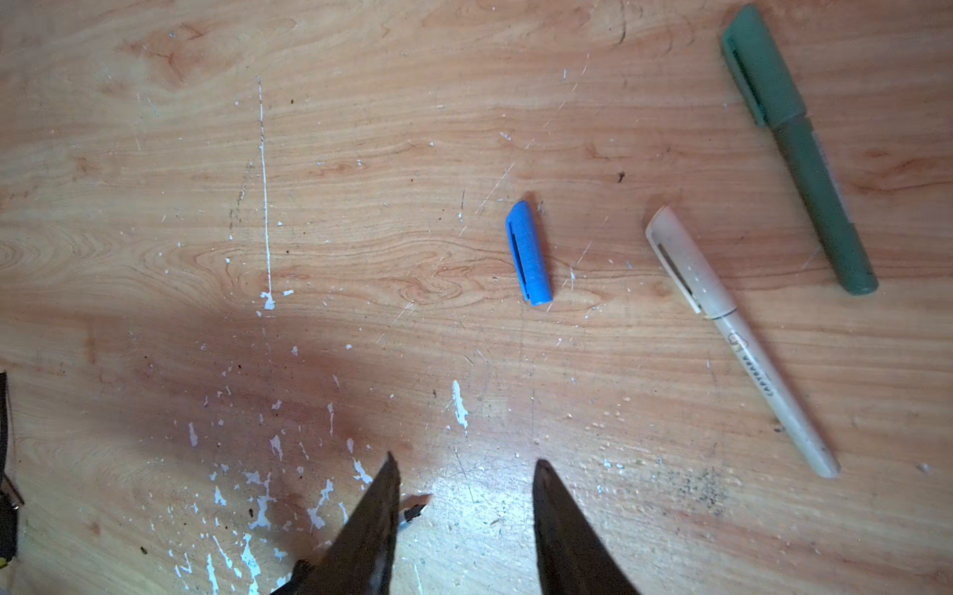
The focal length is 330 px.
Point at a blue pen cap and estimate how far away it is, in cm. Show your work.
Location: (521, 226)
Edge pixels: (515, 204), (539, 305)
Span in pixels = √((539 - 515)² + (305 - 204)²) = 104 px
Physical span ≈ 5.7 cm
Distance = focal length · physical span / span in pixels = 330 · 5.7 / 104 = 18.1 cm
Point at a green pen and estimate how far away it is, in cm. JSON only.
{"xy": [756, 63], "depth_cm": 16.4}
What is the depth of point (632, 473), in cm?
18.4
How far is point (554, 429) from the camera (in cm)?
19.8
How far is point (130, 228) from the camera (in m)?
0.33
